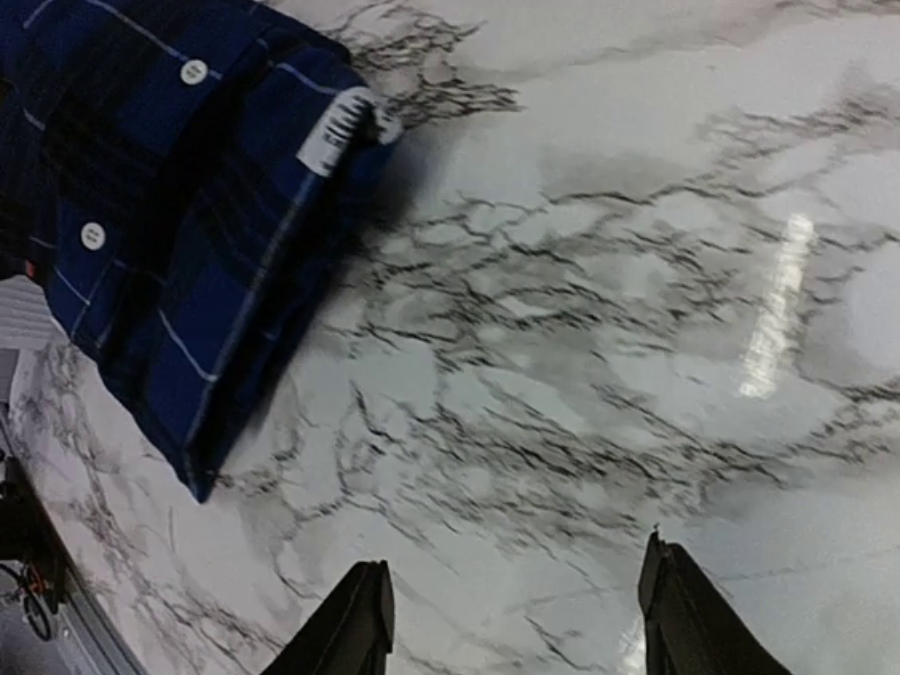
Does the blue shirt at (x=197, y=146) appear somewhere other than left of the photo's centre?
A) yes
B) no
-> B
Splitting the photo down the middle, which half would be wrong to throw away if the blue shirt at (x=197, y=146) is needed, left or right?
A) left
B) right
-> A
